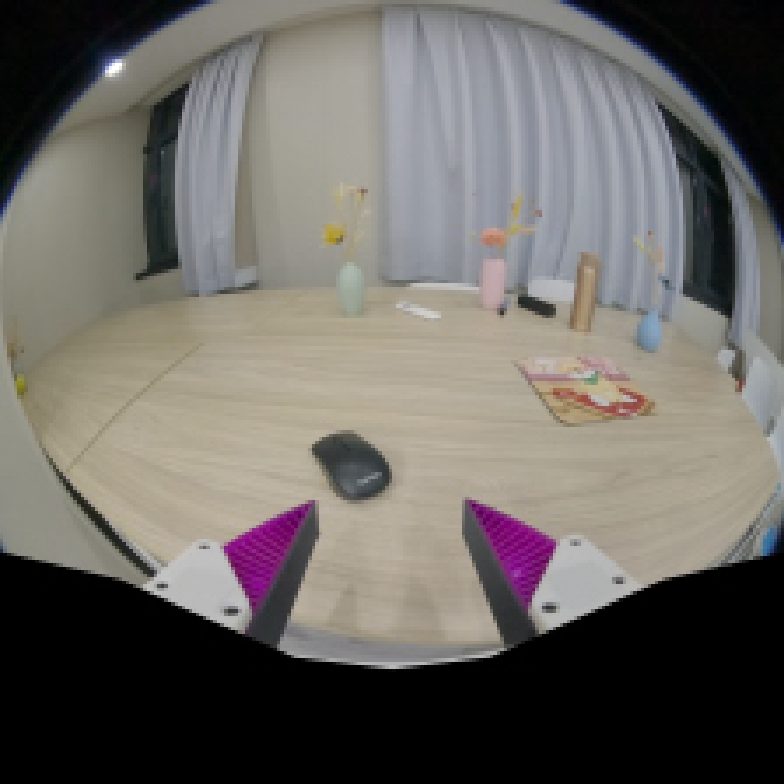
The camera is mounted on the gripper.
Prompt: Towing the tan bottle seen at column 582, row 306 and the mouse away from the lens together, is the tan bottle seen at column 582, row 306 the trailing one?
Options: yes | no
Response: no

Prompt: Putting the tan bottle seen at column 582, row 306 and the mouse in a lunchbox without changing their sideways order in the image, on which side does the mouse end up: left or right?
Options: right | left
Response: left

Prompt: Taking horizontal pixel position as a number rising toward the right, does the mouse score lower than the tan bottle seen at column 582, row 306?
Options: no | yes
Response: yes

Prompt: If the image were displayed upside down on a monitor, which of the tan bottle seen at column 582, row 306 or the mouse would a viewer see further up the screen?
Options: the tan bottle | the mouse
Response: the mouse

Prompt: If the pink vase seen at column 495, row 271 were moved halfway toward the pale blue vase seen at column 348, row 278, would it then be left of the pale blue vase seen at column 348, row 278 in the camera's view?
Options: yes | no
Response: no

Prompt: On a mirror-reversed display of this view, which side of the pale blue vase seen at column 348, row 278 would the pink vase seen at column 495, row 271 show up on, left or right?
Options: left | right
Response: left

